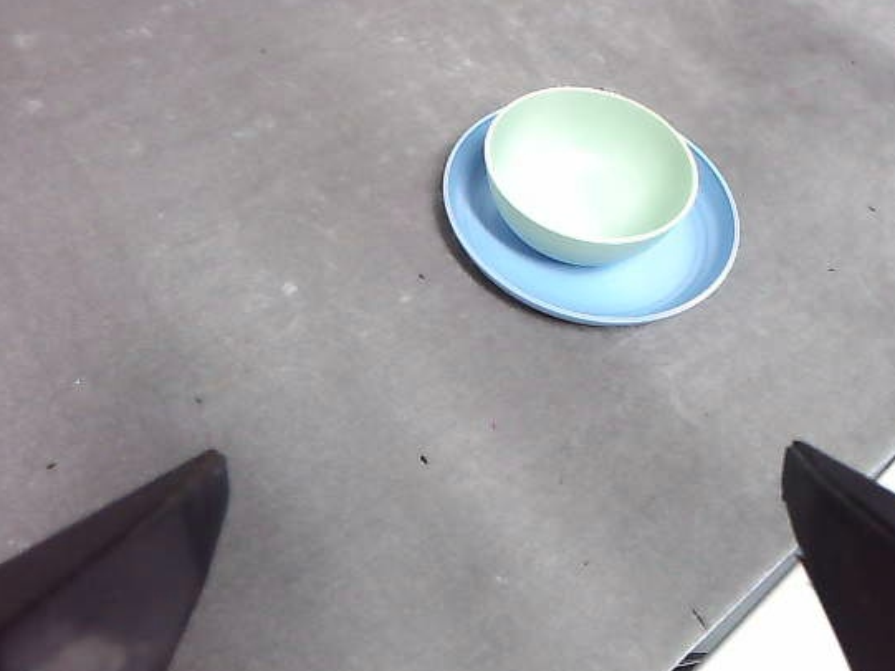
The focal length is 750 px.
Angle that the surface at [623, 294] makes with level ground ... 6°
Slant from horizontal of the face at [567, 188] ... 7°
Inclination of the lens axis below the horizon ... 57°
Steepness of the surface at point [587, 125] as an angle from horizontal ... 80°
